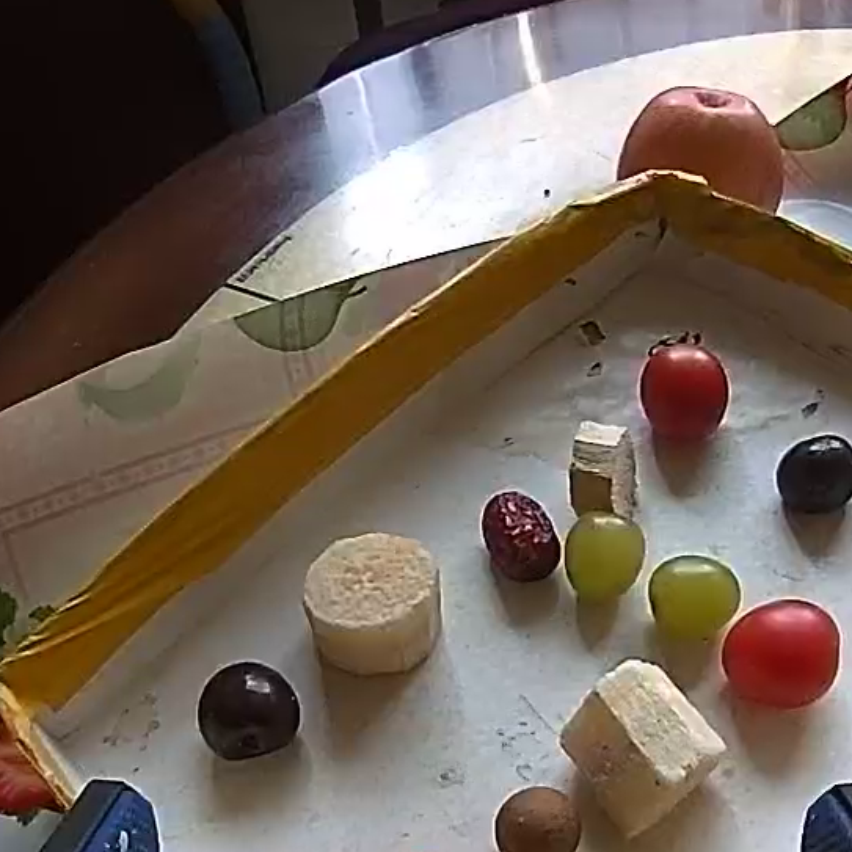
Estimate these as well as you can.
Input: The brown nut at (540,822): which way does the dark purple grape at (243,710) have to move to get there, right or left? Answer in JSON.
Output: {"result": "right"}
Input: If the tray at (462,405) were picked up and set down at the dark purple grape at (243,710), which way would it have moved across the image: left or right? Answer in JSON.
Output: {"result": "left"}
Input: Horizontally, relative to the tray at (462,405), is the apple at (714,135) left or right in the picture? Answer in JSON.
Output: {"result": "right"}
